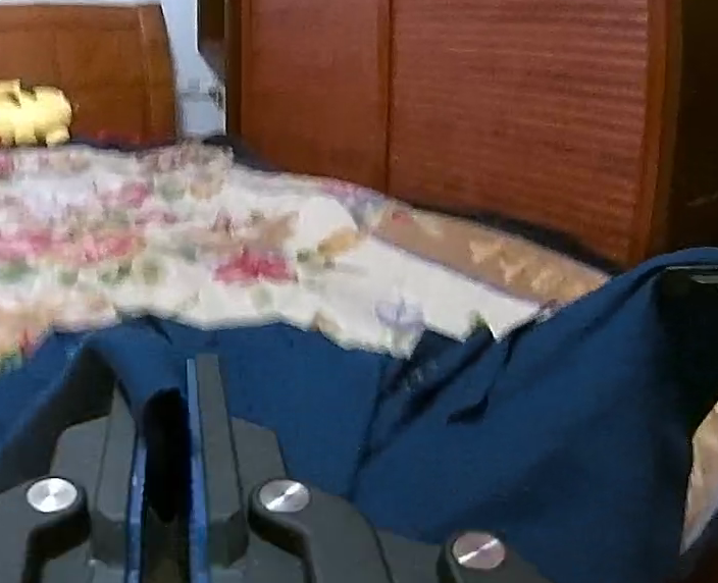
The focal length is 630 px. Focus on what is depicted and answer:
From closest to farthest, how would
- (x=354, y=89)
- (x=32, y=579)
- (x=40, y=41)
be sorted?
(x=32, y=579) → (x=354, y=89) → (x=40, y=41)

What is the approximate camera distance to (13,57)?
1.68 metres

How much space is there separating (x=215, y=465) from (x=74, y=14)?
2.16 meters

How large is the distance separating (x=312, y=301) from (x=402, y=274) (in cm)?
16.6

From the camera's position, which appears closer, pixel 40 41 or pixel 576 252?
pixel 576 252

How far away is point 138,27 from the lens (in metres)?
1.96

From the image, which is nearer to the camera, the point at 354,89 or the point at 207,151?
the point at 354,89

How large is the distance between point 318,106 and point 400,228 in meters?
0.69

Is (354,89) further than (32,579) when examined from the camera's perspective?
Yes

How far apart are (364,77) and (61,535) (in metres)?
1.48

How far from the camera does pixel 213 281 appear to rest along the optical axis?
2.995 ft

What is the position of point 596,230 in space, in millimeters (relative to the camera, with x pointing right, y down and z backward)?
(432, -93, -1068)

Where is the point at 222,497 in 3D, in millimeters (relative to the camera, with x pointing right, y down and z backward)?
(-17, 29, -82)

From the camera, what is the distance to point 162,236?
1105 millimetres

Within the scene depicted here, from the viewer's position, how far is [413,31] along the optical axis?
1.29m

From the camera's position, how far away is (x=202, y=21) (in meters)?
2.14

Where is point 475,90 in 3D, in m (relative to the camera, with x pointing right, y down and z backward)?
(0.250, -0.389, -1.207)

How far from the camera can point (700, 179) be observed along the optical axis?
103.0 cm

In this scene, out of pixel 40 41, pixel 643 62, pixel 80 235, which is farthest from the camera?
pixel 40 41

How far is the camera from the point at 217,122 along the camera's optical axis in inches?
91.81

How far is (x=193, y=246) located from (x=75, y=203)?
18.32 inches

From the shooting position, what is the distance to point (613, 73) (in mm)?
967

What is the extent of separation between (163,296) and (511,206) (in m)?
0.70
